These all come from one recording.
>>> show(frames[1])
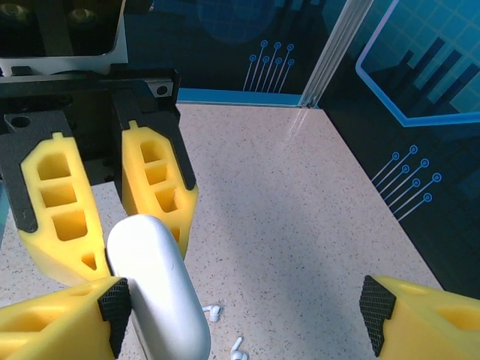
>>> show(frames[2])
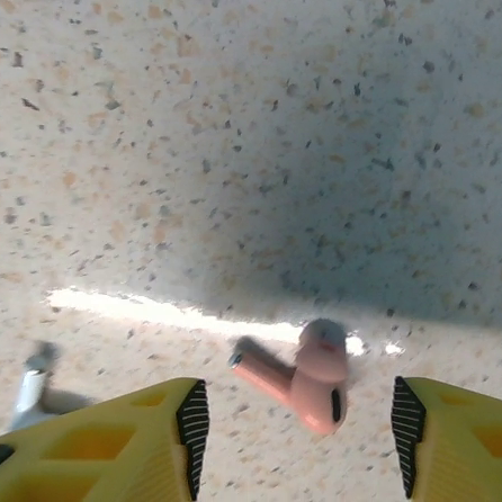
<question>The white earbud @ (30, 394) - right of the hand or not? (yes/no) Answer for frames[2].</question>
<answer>no</answer>
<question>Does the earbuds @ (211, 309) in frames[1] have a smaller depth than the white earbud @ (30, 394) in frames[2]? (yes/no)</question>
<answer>no</answer>
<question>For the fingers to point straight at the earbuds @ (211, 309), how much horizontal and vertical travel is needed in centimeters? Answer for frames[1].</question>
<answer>4.3 to the left; 26.4 down</answer>
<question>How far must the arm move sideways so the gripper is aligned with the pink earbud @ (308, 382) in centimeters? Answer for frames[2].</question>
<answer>0.3 to the right</answer>
